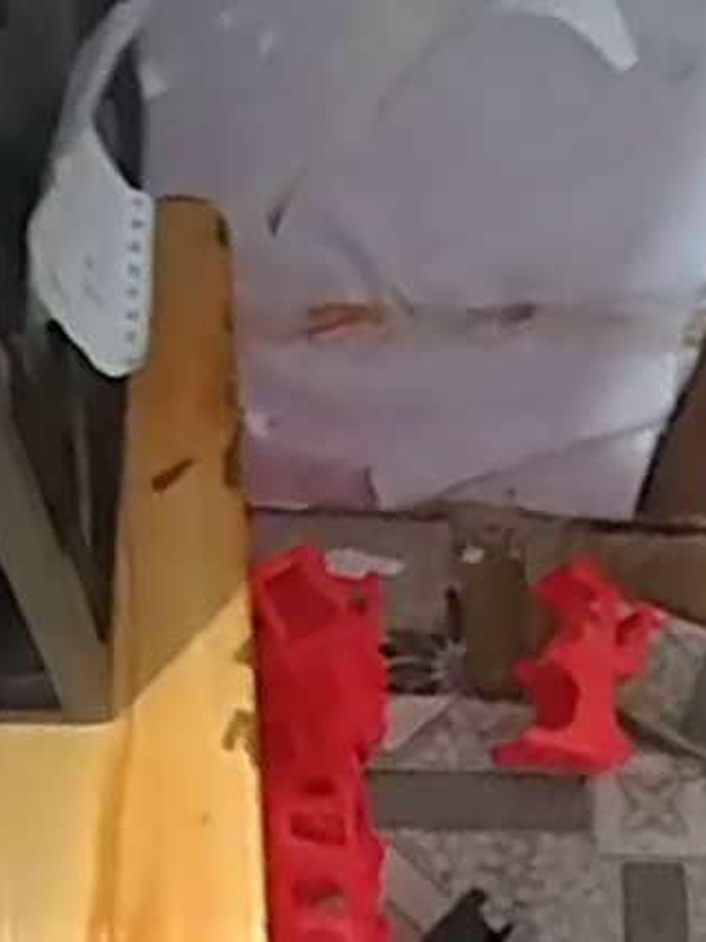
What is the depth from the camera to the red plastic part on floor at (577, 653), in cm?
124.9
